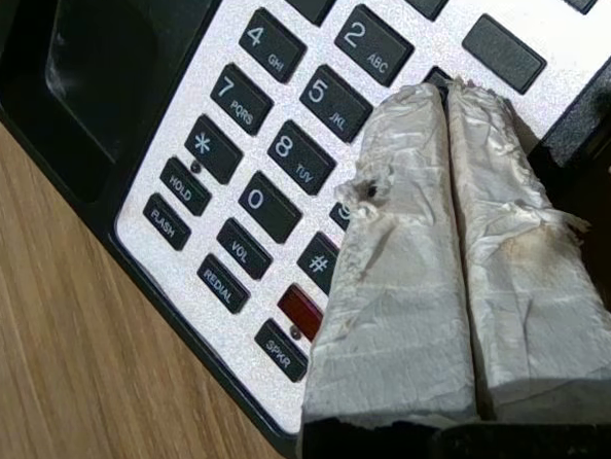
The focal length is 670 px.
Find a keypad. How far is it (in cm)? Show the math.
Pixel: (375, 47)
Endpoints: (345, 23), (400, 68)
Apparent size = sqrt((400 - 345)**2 + (68 - 23)**2) = 71 px
Actual size ~ 1.5 cm
Depth = focal length * actual size / apparent size = 670 * 1.5 / 71 = 14.2 cm
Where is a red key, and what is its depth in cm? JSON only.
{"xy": [297, 307], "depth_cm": 15.1}
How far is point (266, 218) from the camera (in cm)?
15.2
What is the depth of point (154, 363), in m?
0.214
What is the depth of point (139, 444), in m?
0.218
